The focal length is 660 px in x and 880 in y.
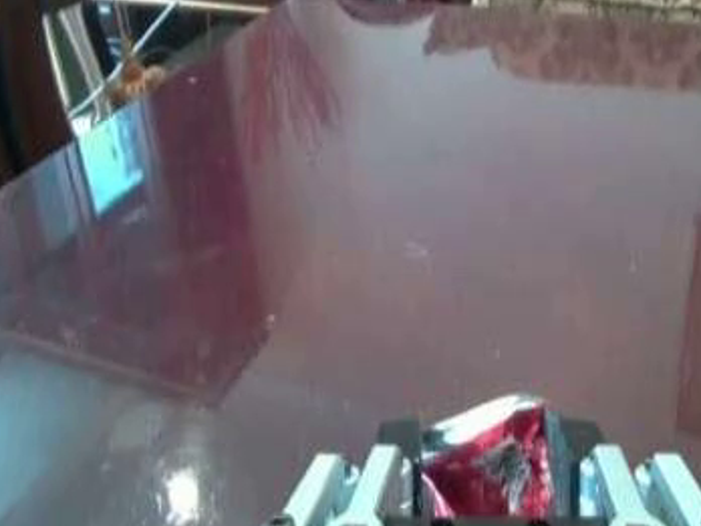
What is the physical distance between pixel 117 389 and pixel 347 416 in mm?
113

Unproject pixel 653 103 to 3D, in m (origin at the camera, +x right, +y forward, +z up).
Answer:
(0.238, 0.481, 0.094)

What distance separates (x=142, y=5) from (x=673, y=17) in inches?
47.34

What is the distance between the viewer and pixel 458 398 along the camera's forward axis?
28.9 centimetres

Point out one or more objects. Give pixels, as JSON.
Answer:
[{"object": "red-and-white wrapper", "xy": [488, 464]}]

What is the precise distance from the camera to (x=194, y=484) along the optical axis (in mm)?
279

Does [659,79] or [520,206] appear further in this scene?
[659,79]

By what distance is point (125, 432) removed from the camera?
307 mm

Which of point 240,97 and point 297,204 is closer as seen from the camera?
point 297,204

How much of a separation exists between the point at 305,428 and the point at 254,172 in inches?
8.43

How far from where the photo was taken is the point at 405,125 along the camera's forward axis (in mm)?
502

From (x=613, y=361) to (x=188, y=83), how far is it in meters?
0.45

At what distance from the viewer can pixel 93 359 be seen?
0.35m

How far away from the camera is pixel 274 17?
0.73 metres

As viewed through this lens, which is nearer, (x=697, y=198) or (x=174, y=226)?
(x=697, y=198)

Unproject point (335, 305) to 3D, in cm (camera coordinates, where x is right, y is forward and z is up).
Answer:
(-0.6, 35.1, -1.6)

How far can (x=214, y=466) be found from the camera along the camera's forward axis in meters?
0.28

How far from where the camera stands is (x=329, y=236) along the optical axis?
40.0 cm
